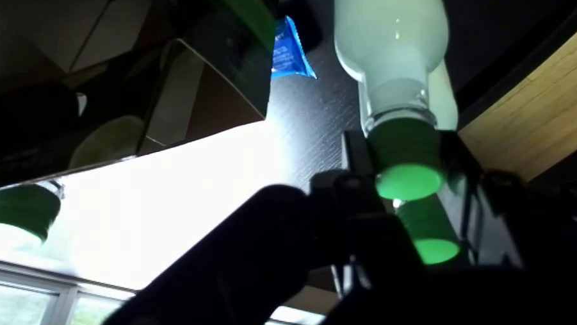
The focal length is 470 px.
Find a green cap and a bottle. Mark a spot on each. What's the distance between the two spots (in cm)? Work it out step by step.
Green cap: at (405, 139), depth ~ 15.5 cm
Bottle: at (390, 14), depth ~ 18.7 cm
Offset across the image ~ 4.7 cm
Depth offset = 18.7 - 15.5 = 3.2 cm
Distance = sqrt(offset across the image**2 + depth offset**2) = sqrt(4.7**2 + 3.2**2) = 5.7 cm
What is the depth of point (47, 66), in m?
0.18
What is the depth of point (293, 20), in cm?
30.3
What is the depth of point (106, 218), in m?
0.49
